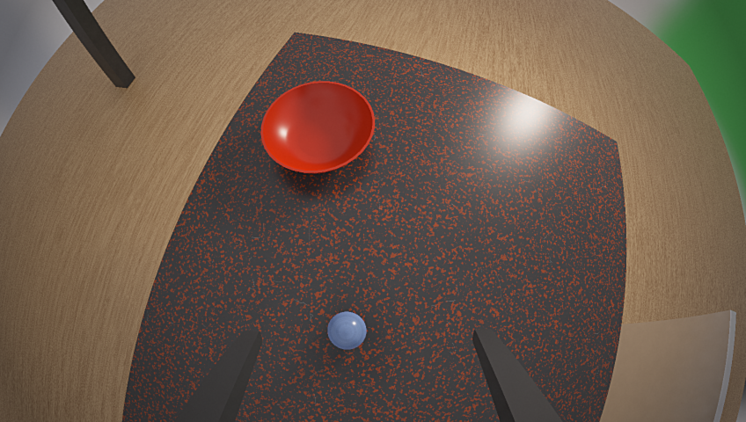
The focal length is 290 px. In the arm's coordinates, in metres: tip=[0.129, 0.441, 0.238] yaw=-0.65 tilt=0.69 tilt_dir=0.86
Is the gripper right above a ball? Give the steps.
Ball: at (347, 331)
Where the gripper would land if it went straight down: (361, 323)
Error right in the picture ≈ -0.015 m
Error up in the picture ≈ -0.007 m
Picture right, in the arm's axes = (cos(yaw), sin(yaw)) = (cos(-0.65), sin(-0.65)) = (0.796, -0.605)
Picture up, in the arm's axes = (-sin(yaw), cos(yaw)) = (0.605, 0.796)
Move = error right * picture right + error up * picture up = -0.015 * (0.796, -0.605) + (-0.007) * (0.605, 0.796) = (-0.016, 0.004) m
Target = tip + move = (0.129, 0.441) + (-0.016, 0.004) = (0.113, 0.445) m
Length of the move = sqrt((-0.016)^2 + 0.004^2) = 0.016 m
Lined up (within 0.02 m)? 0.016 < 0.02, so yes
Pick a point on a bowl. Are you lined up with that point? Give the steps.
Bowl: at (318, 127)
Where the gripper would land if it went straight down: (361, 323)
Error right in the picture ≈ -0.062 m
Error up in the picture ≈ 0.267 m
Picture right, in the arm's axes = (cos(yaw), sin(yaw)) = (cos(-0.65), sin(-0.65)) = (0.796, -0.605)
Picture up, in the arm's axes = (-sin(yaw), cos(yaw)) = (0.605, 0.796)
Move = error right * picture right + error up * picture up = -0.062 * (0.796, -0.605) + 0.267 * (0.605, 0.796) = (0.112, 0.250) m
Target = tip + move = (0.129, 0.441) + (0.112, 0.250) = (0.241, 0.691) m
Length of the move = sqrt(0.112^2 + 0.250^2) = 0.274 m
Lined up (within 0.02 m)? 0.274 >= 0.02, so no
